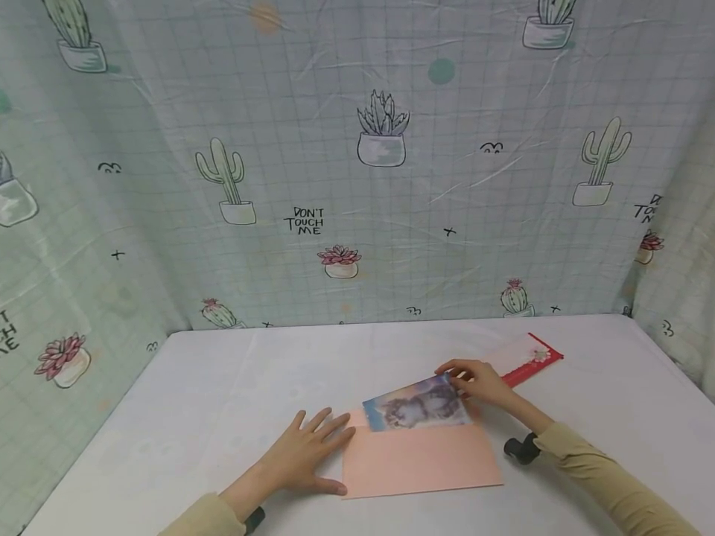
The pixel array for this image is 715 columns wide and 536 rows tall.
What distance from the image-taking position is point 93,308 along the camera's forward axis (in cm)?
61.0

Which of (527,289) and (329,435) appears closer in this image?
(329,435)

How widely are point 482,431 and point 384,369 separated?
20.9cm

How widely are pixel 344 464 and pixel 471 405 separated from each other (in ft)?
0.71

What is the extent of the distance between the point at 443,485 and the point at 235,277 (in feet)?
1.78

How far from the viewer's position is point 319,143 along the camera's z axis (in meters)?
0.57

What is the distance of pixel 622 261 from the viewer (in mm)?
636

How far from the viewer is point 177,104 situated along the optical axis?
21.41 inches

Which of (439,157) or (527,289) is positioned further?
(527,289)

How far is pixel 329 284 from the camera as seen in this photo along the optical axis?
72.8cm

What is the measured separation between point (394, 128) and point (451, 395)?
48.0cm

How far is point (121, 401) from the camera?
0.66m

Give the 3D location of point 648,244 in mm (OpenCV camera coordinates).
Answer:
(569, -51, 631)

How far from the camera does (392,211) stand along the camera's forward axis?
0.62 meters

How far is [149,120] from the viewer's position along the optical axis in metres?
0.55

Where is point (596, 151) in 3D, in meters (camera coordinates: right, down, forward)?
(0.396, -0.214, 0.544)

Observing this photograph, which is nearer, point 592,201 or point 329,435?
point 329,435

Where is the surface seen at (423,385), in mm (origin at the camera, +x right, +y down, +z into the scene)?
(109, 216, 569)

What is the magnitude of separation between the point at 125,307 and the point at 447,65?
70.1 centimetres

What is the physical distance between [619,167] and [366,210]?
17.27 inches

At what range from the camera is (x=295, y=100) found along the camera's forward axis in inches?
20.93
